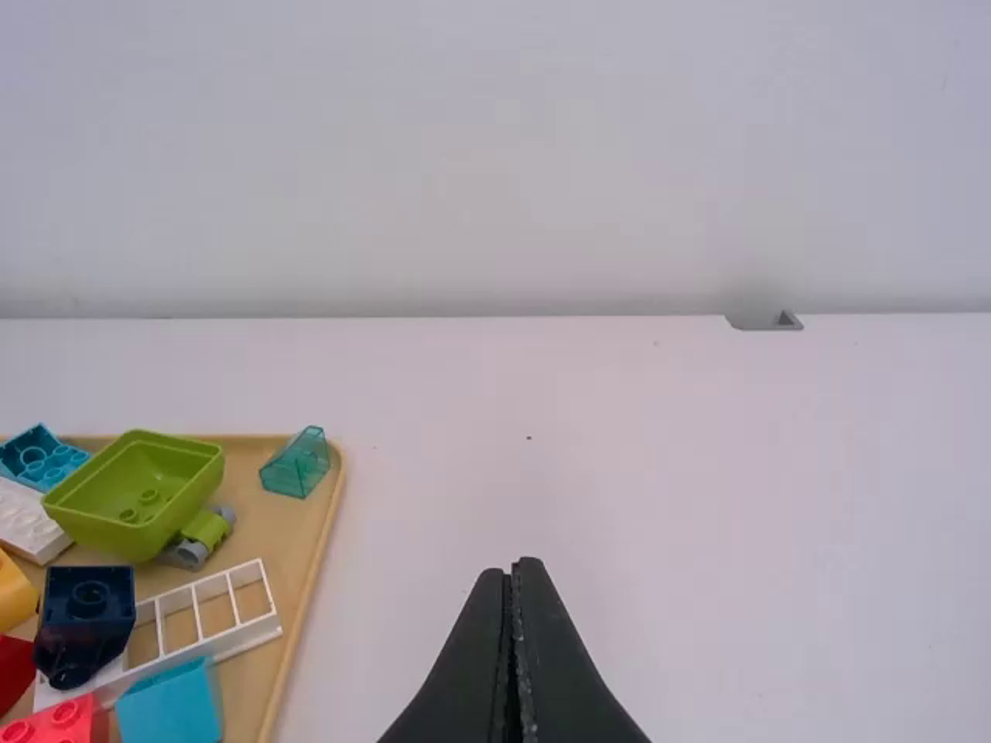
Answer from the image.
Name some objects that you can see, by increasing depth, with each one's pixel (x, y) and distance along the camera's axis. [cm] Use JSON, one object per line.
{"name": "blue toy brick", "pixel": [183, 703], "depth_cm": 23.8}
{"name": "dark blue toy block", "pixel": [87, 615], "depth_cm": 24.6}
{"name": "gray toy wheel", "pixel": [191, 554], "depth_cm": 31.2}
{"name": "white toy brick", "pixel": [27, 530], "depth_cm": 32.6}
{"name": "green toy bin", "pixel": [129, 500], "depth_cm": 33.2}
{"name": "wooden tray", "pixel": [290, 534], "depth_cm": 34.1}
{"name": "blue toy brick", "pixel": [34, 458], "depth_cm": 37.1}
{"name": "translucent teal block", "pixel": [304, 460], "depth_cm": 37.2}

